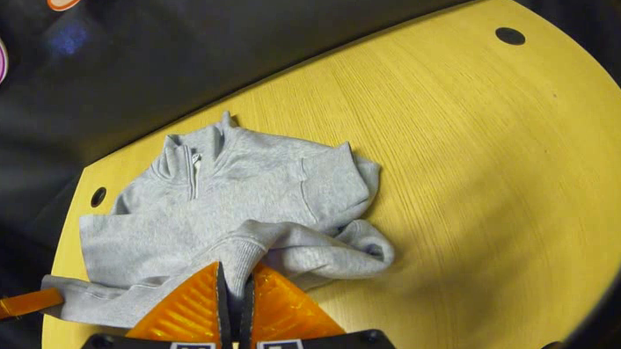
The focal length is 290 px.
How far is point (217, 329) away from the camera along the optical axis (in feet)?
0.273

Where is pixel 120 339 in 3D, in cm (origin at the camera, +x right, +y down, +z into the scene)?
(-5.1, 6.1, 5.8)

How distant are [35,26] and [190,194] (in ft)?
1.428

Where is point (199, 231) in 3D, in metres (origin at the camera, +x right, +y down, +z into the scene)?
(-0.128, 0.080, 0.312)

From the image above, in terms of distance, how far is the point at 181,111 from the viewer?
1.615 ft

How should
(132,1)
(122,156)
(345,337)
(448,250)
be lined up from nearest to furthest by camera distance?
(345,337), (448,250), (132,1), (122,156)

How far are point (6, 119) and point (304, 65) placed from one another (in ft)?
2.155

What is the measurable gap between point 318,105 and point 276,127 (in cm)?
7.3

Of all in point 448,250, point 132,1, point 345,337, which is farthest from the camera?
point 132,1

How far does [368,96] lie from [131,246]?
393 mm

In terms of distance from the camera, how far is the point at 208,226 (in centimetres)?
31.1

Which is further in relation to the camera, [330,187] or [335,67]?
[335,67]

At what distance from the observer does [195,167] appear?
40.3 cm

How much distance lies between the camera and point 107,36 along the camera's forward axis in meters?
0.314

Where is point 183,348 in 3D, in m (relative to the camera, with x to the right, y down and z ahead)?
(-0.032, 0.060, 0.063)

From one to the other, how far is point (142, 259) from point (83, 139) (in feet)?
1.282

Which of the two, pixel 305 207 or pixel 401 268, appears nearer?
pixel 401 268

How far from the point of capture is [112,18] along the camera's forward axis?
0.953 ft

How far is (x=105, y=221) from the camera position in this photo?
1.000 ft

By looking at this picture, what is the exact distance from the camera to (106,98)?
0.411m

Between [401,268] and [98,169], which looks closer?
[401,268]

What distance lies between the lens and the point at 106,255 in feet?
0.956

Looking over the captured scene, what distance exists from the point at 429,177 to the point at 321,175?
118 millimetres
